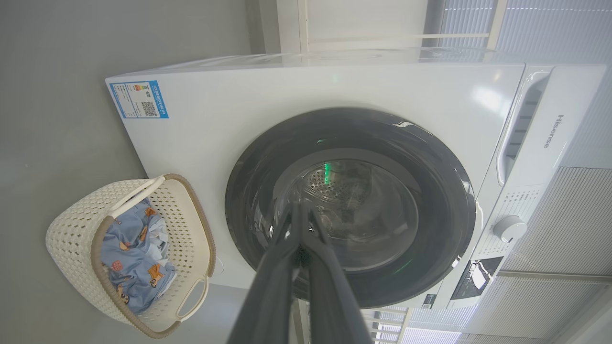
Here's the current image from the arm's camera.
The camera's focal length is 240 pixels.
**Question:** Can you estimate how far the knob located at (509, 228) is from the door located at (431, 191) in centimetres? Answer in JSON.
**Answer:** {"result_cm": 17.6}

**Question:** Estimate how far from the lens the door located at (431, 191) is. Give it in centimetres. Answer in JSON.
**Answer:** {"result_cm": 38.5}

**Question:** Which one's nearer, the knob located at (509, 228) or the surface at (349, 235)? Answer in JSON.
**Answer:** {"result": "knob located at (509, 228)"}

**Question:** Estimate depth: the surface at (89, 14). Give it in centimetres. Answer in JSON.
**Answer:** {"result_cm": 36.4}

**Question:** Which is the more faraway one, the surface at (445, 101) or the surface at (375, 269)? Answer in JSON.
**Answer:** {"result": "surface at (375, 269)"}

